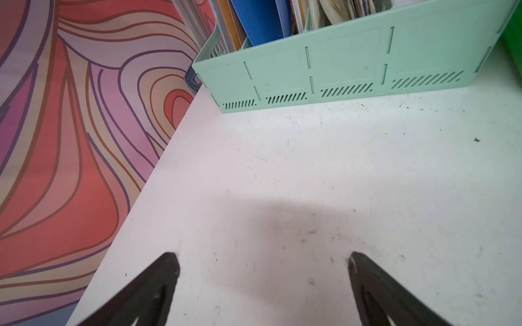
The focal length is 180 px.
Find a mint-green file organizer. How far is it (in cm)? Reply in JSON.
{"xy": [421, 46], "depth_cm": 17.8}
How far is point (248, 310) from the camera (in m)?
0.160
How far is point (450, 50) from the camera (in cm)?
17.4
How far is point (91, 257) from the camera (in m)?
0.271
